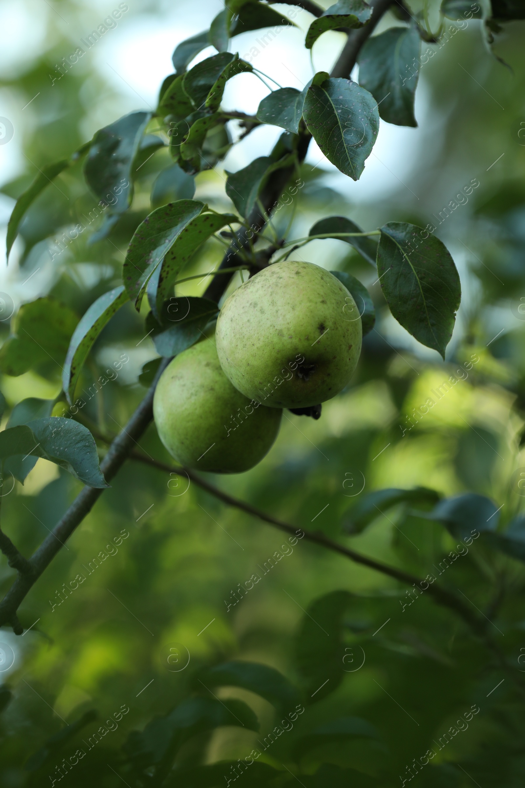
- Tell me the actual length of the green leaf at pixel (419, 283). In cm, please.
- 6.2cm
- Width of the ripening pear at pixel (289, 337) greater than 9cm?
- no
